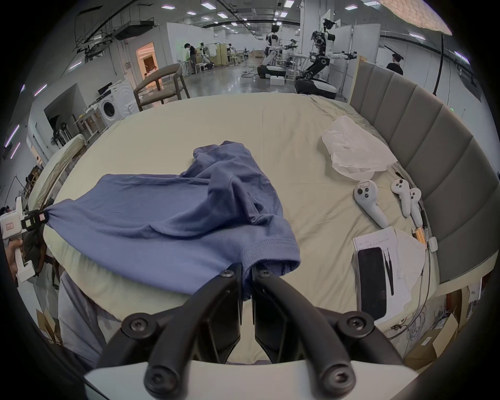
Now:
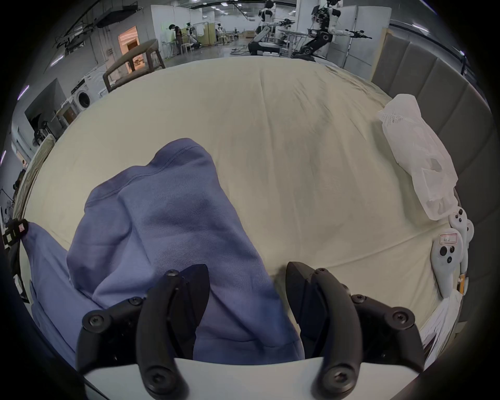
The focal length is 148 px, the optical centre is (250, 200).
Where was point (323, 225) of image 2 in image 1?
[278, 172]
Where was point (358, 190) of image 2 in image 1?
[296, 164]
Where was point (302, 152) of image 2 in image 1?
[274, 152]
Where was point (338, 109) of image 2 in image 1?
[300, 132]
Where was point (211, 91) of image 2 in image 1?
[236, 124]
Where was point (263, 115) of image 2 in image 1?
[261, 138]
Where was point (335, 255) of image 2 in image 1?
[281, 180]
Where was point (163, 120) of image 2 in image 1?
[215, 138]
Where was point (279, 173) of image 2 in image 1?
[264, 158]
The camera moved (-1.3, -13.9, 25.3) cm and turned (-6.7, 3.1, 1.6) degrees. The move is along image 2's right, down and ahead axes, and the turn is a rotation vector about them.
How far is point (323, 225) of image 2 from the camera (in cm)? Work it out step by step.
Same point in image 1: (278, 172)
Lens distortion: too large to triangulate
Depth by eye ≈ 11.6 cm
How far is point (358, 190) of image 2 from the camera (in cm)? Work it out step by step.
Same point in image 1: (296, 164)
Lens distortion: too large to triangulate
Depth by eye ≈ 13.2 cm
